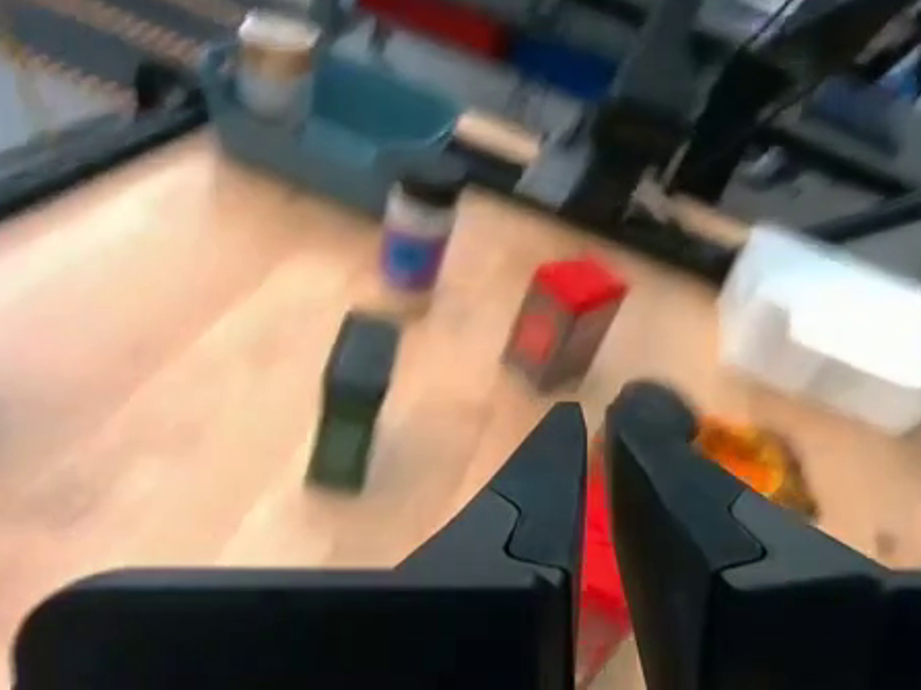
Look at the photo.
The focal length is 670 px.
Give me the width of the black lid at <431, 182>, please. I need it in mm. Roughly is fine. approx. 37 mm
